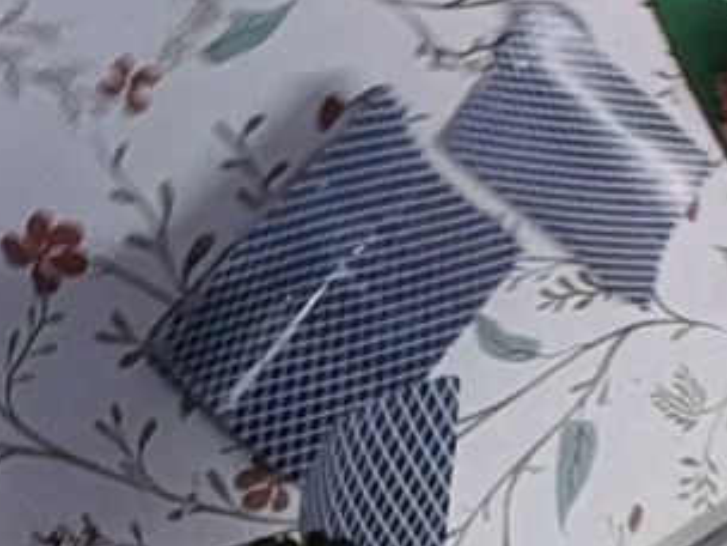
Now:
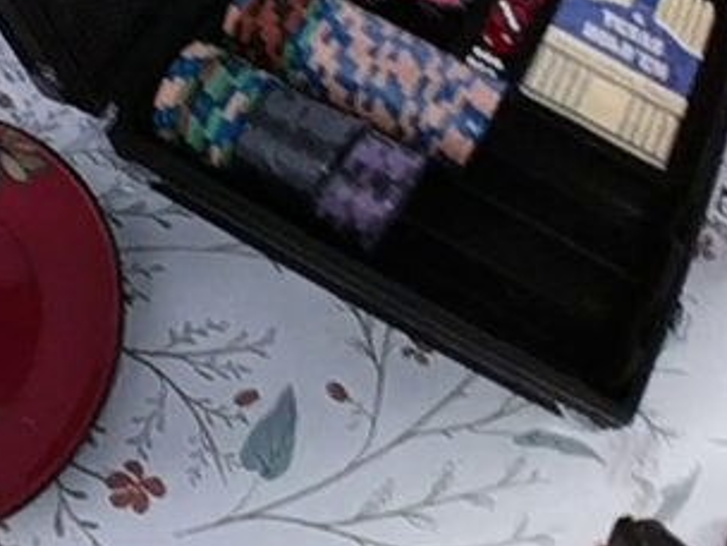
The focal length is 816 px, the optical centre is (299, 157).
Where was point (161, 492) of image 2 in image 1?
out of view
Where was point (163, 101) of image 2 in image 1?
out of view
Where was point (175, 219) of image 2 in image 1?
out of view
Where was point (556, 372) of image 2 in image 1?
out of view
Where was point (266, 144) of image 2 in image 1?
out of view
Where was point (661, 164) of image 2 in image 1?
out of view
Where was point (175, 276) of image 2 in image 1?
out of view
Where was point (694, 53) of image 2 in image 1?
out of view
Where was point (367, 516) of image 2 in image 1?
out of view
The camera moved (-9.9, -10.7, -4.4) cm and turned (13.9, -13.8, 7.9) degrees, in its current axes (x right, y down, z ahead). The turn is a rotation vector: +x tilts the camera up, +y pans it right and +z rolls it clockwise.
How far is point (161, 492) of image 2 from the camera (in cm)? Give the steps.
Same point in image 1: out of view, so can't triangulate
Depth by eye ≈ 25.2 cm
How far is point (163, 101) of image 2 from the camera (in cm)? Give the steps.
Same point in image 1: out of view, so can't triangulate
Depth by eye ≈ 27.5 cm
